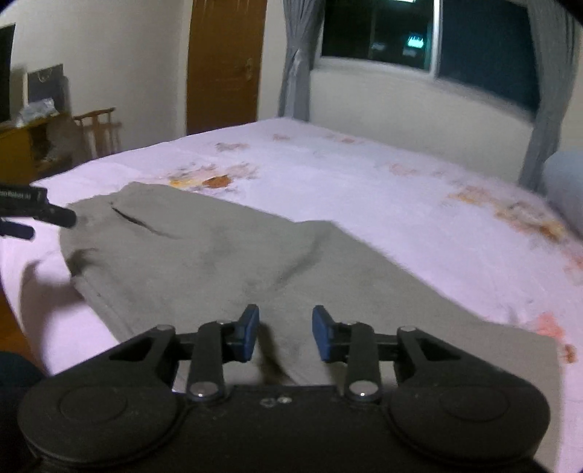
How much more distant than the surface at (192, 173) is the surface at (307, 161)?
roughly 0.130 meters
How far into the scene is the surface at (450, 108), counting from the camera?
roughly 1.312 meters
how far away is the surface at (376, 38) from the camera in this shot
roughly 1.367 meters
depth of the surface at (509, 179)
roughly 1.281 meters
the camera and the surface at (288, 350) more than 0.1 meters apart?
yes
